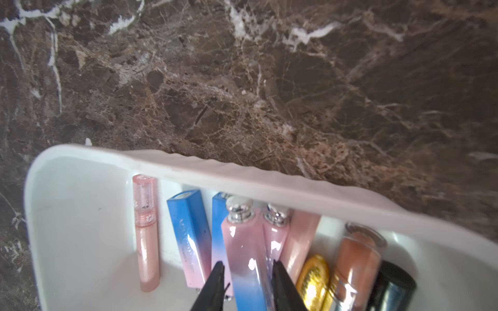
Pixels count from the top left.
From the wrist camera, does the gold glitter tube @ 312,283 show up left or right of the gripper?
(A) left
(B) right
-> B
How far forward of the tool tip is the pink gloss tube @ 144,183, along the tool axis?
(A) 1.0 inches
(B) 1.5 inches
(C) 3.6 inches
(D) 2.3 inches
-> D
left shift needed to align gripper with the pink gloss tube @ 144,183?
(A) No
(B) Yes
-> B
The gold glitter tube @ 312,283 - up or down from the tool axis in the wrist image?
(A) down
(B) up
-> A
